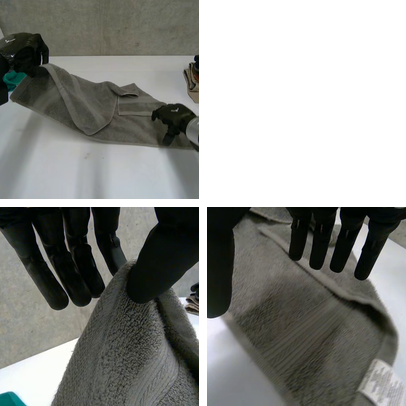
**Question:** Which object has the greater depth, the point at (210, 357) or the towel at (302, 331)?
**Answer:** The towel at (302, 331).

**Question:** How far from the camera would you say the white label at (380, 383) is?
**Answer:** 16.2 centimetres.

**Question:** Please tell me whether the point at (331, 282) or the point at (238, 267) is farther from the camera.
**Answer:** The point at (331, 282).

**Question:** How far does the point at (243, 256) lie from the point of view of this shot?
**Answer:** 21.1 centimetres.

